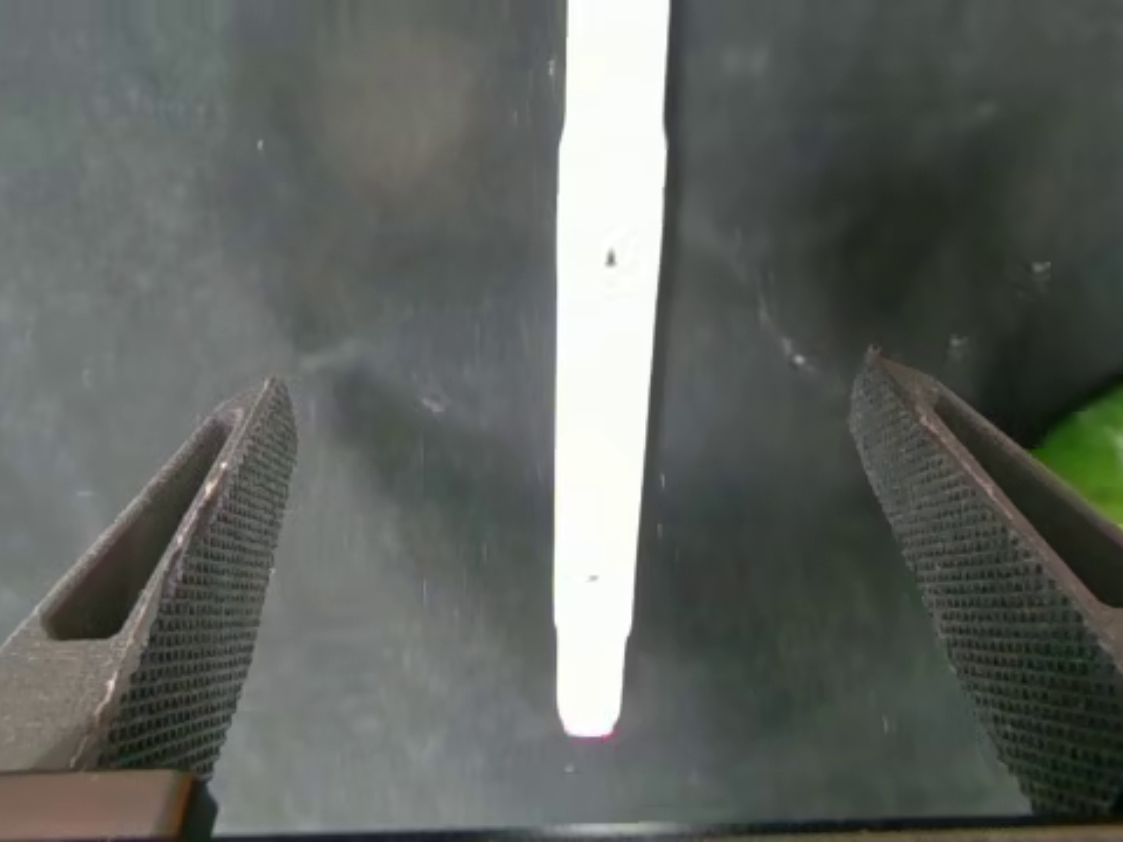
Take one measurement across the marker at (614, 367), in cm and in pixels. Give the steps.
Physical span ≈ 1.7 cm
Opposite edges: (554, 367), (653, 368)
Span in pixels = √((653 - 554)² + (368 - 367)²) = 99 px
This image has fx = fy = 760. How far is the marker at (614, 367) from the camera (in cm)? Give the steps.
Depth = focal length × physical span / span in pixels = 760 × 1.7 / 99 = 13.1 cm
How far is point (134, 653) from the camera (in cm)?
7.4
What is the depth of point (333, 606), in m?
0.17
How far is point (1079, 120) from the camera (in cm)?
11.4
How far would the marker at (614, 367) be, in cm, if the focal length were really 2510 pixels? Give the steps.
Depth = focal length × physical span / span in pixels = 2510 × 1.7 / 99 = 43.1 cm
